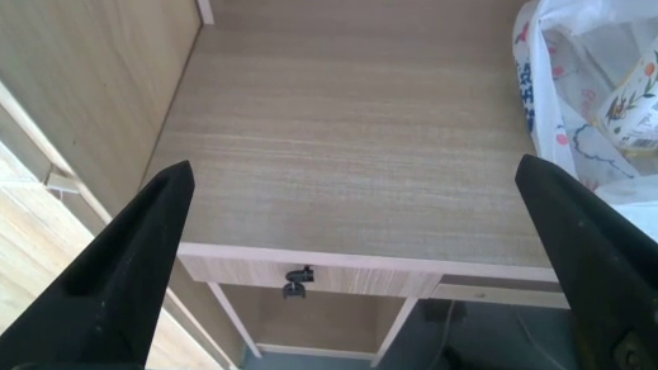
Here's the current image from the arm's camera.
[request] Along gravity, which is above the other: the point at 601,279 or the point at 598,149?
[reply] the point at 601,279
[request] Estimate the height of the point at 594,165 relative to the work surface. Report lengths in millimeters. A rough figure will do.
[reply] approximately 19 millimetres
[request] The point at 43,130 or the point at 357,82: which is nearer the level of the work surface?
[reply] the point at 357,82
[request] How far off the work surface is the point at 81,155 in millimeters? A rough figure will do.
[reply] approximately 93 millimetres
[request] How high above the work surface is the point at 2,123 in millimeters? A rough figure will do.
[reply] approximately 154 millimetres
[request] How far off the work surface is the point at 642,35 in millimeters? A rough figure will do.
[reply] approximately 62 millimetres
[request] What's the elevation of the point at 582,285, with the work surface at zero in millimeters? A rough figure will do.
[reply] approximately 248 millimetres
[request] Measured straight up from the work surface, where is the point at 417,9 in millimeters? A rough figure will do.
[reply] approximately 0 millimetres
